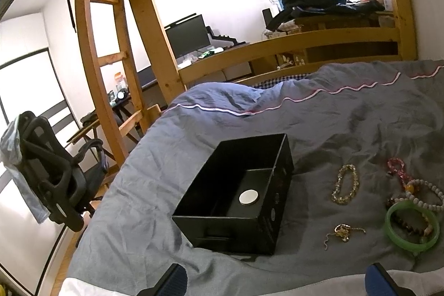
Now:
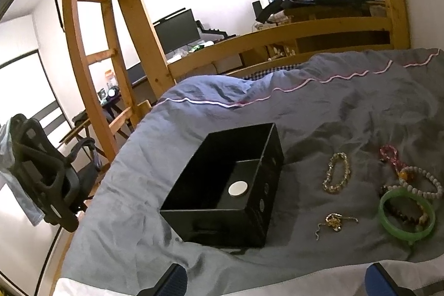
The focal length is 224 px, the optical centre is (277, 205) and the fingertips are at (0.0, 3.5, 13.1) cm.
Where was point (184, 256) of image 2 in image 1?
[194, 261]
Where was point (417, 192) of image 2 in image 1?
[423, 204]
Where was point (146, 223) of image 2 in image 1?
[156, 227]
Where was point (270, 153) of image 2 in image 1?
[281, 163]
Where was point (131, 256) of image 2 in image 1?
[140, 259]
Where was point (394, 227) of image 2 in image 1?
[399, 238]
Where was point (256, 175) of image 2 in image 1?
[268, 186]
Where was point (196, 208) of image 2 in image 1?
[208, 215]
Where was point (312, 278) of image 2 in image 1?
[320, 285]
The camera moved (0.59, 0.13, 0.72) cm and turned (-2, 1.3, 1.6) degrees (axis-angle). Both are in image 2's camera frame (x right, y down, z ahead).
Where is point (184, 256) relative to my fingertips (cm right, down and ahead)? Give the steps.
Match in image 1: (194, 261)
Lens distortion: small
With the camera's turn undone = (194, 261) rotated by (2, -1.3, -1.6) degrees = (190, 256)
Disparity in x = 190 - 184 = 6 px, too small to triangulate
Depth ≈ 24.7 cm
Right of the camera ≈ -11.1 cm
Down from the camera ≈ 6.0 cm
Offset = (right, down, depth) - fingertips = (-11.1, 6.0, 24.7) - (0.0, 3.5, 13.1) = (-11.1, 2.5, 11.6) cm
If I closed now, would that point be between the fingertips? no
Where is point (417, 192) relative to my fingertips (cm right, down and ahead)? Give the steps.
Match in image 1: (423, 204)
Lens distortion: too large to triangulate
Depth ≈ 23.6 cm
Right of the camera ≈ 17.2 cm
Down from the camera ≈ -1.7 cm
Offset = (right, down, depth) - fingertips = (17.2, -1.7, 23.6) - (0.0, 3.5, 13.1) = (17.2, -5.2, 10.5) cm
If I closed now, would that point be between the fingertips? no
